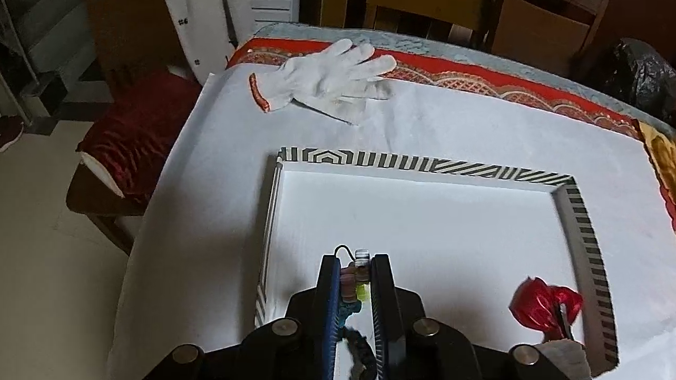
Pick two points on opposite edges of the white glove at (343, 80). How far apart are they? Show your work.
Actual span ≈ 14.8 cm
Edges: (272, 70), (388, 87)
Apparent span = √((388 − 272)² + (87 − 70)²) = 117 px
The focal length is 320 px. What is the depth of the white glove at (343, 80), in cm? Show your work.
Depth = focal length × actual span ÷ apparent span = 320 × 14.8 ÷ 117 = 40.5 cm
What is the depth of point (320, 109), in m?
0.362
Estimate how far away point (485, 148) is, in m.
0.374
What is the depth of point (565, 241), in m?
0.312
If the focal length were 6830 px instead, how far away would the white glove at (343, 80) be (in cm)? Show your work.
Depth = focal length × actual span ÷ apparent span = 6830 × 14.8 ÷ 117 = 864.0 cm
